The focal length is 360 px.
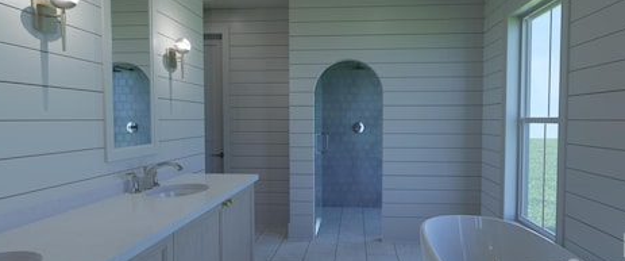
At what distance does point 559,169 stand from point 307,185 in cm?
236

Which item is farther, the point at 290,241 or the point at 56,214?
the point at 290,241

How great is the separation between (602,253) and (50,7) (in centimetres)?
278

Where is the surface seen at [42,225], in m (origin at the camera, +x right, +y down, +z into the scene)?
(-1.05, 0.37, 1.48)

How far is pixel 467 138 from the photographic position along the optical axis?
3.59 metres

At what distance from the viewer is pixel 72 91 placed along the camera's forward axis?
172cm

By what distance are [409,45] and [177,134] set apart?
2.34m

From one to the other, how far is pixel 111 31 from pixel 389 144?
8.63 ft

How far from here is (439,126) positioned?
363cm

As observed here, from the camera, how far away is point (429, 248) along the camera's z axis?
193 centimetres

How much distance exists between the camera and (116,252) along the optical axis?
1.17 metres

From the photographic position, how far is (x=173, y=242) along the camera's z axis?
156 centimetres

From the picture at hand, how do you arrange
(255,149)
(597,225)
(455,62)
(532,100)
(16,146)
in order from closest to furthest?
(16,146)
(597,225)
(532,100)
(455,62)
(255,149)

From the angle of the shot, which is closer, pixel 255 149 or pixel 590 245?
pixel 590 245

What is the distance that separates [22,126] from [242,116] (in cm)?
286

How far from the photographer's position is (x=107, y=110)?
193 centimetres

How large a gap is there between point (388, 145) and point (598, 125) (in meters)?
2.10

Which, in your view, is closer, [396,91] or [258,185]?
[396,91]

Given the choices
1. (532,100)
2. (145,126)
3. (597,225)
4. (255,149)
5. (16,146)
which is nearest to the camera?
(16,146)

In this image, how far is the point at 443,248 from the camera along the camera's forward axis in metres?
2.44

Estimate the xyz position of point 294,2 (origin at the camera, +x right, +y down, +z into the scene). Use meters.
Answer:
(-0.17, -1.31, 3.75)

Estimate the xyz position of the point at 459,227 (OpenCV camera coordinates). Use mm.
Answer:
(1040, 683, 2503)

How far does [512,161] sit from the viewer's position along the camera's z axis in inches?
116
